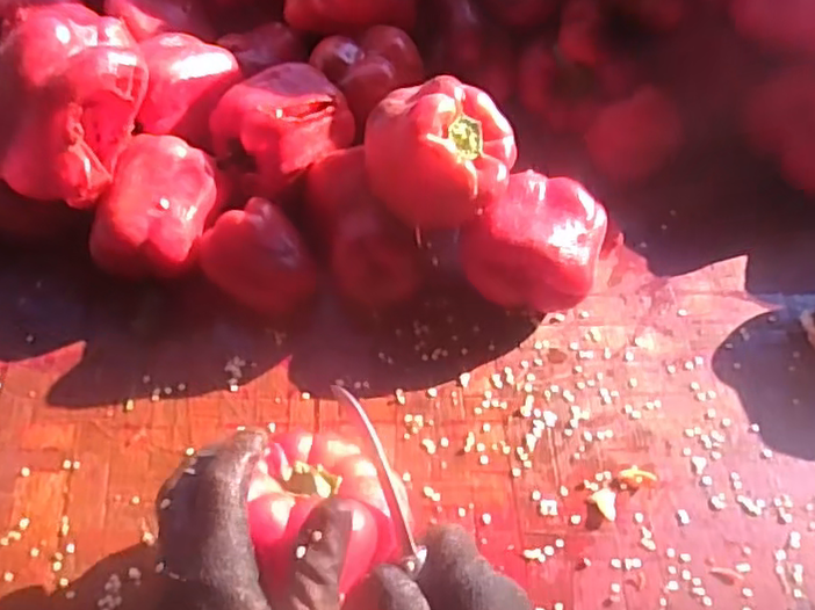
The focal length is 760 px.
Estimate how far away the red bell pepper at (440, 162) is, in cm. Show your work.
Edges: (439, 75), (439, 229)
Actual span ≈ 9.5 cm
Apparent span = 229 - 75 = 154 px
Depth = focal length × actual span / apparent span = 760 × 9.5 / 154 = 46.9 cm
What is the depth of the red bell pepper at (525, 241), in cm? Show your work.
Edges: (459, 239), (604, 239)
Actual span ≈ 9.7 cm
Apparent span = 604 - 459 = 145 px
Depth = focal length × actual span / apparent span = 760 × 9.7 / 145 = 50.8 cm
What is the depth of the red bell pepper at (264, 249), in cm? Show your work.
Edges: (219, 216), (305, 302)
Actual span ≈ 8.0 cm
Apparent span = √((305 - 219)² + (302 - 216)²) = 122 px
Depth = focal length × actual span / apparent span = 760 × 8.0 / 122 = 49.8 cm
